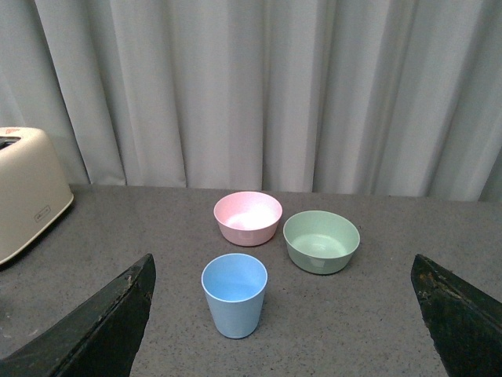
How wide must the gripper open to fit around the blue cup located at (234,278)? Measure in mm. 65 mm.
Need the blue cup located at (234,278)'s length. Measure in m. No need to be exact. 0.10 m.
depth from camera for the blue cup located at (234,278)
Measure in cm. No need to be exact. 41 cm.
